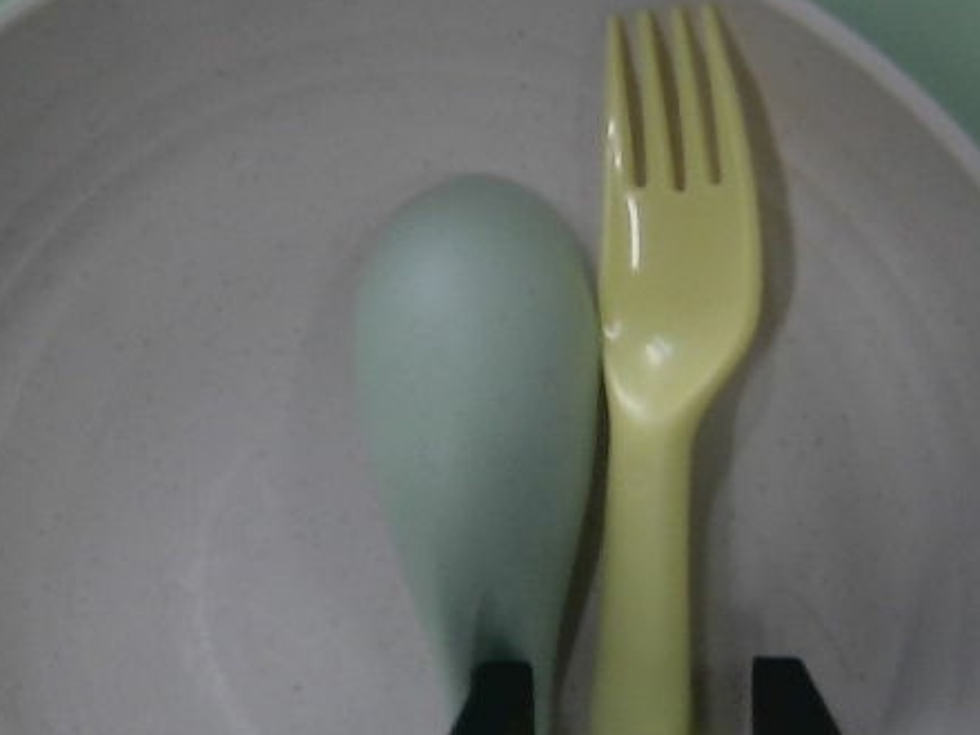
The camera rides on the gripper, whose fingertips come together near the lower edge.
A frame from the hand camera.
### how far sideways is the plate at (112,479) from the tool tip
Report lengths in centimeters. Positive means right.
-8.2

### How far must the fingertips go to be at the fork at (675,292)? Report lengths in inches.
2.7

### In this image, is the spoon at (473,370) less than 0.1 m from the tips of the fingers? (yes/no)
Yes.

